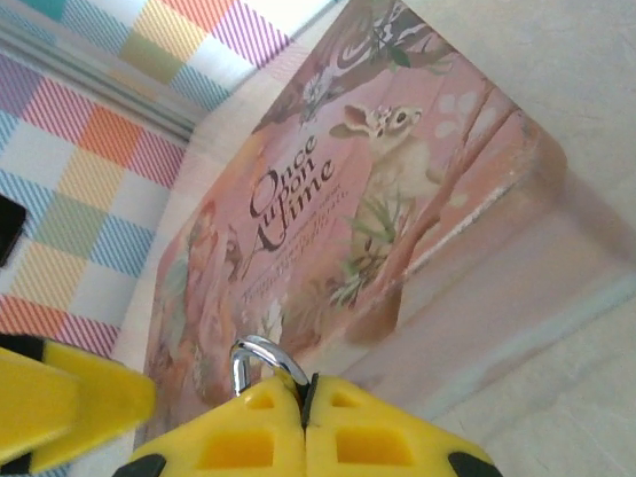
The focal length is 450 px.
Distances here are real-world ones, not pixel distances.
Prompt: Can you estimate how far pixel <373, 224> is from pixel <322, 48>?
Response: 5.3 inches.

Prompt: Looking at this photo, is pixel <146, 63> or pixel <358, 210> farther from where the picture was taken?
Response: Pixel <146, 63>.

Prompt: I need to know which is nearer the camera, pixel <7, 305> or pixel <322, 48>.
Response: Pixel <322, 48>.

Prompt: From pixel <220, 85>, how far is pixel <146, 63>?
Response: 4.9 inches.

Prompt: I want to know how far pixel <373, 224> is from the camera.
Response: 6.1 inches.

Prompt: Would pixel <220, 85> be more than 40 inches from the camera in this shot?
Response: No.

